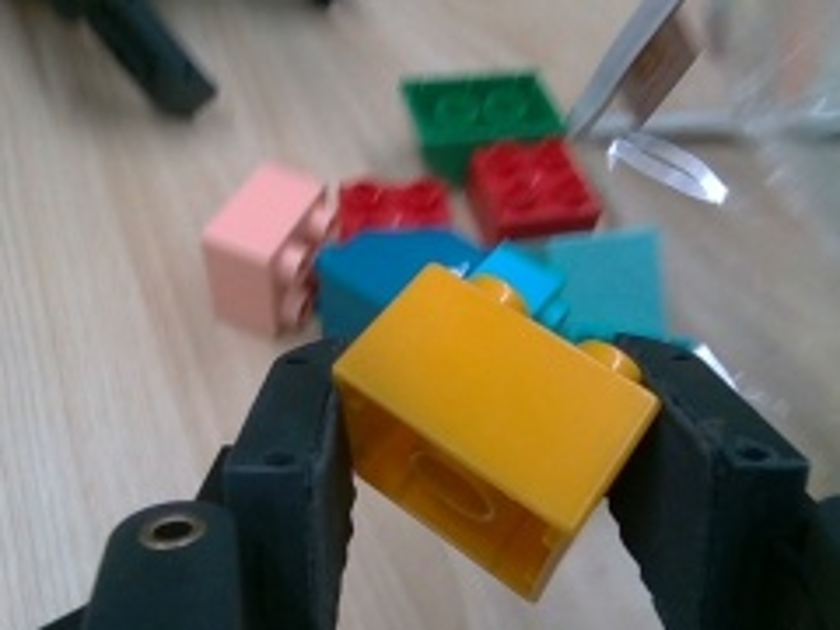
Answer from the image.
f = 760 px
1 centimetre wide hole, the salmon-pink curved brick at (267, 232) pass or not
no
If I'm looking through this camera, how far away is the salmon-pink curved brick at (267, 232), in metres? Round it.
Depth: 0.19 metres.
